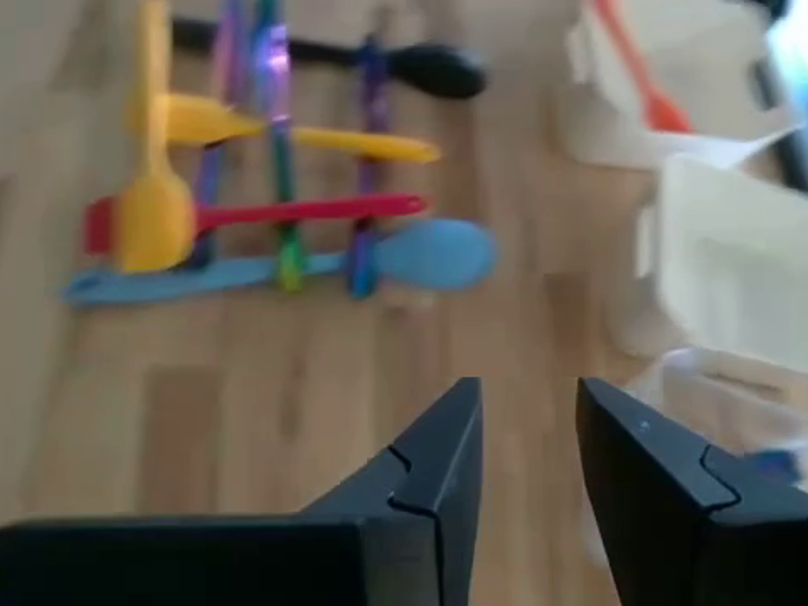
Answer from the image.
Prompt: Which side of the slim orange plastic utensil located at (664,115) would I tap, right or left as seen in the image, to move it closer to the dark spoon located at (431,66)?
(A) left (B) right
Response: (B)

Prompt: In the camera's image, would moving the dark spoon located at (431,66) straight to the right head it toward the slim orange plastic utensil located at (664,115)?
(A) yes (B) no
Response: (A)

